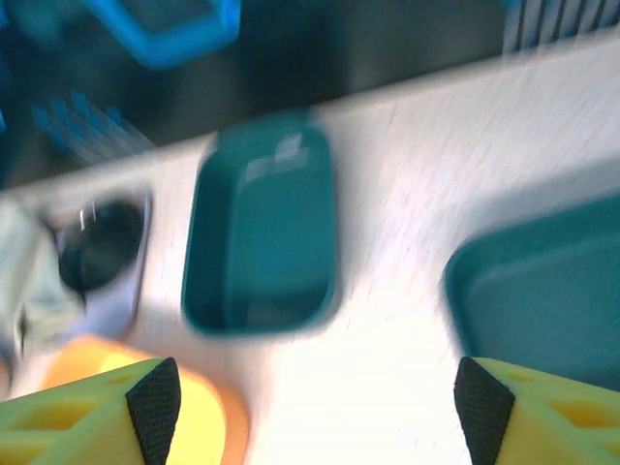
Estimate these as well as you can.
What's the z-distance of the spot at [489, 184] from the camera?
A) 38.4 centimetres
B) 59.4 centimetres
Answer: A)
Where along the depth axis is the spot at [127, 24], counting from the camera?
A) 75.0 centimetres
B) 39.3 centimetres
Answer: B)
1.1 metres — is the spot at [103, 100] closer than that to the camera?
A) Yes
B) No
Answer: A)
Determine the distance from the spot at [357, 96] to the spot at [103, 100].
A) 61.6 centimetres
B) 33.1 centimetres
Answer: B)
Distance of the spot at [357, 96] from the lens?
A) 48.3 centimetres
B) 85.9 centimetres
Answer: A)
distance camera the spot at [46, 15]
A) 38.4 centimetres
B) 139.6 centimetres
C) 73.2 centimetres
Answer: A)
